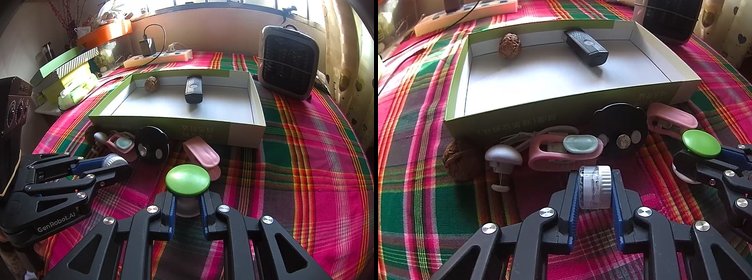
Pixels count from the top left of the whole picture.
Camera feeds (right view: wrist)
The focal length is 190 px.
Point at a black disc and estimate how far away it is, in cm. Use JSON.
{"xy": [620, 128], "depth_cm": 13.5}
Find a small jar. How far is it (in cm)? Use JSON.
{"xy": [595, 189], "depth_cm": 10.0}
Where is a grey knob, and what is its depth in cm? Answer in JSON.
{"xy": [503, 156], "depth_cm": 10.4}
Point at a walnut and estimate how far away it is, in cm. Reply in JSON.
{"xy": [509, 45], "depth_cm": 18.3}
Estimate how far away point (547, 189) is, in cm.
12.0
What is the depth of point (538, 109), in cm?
12.4
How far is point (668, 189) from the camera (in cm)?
13.4
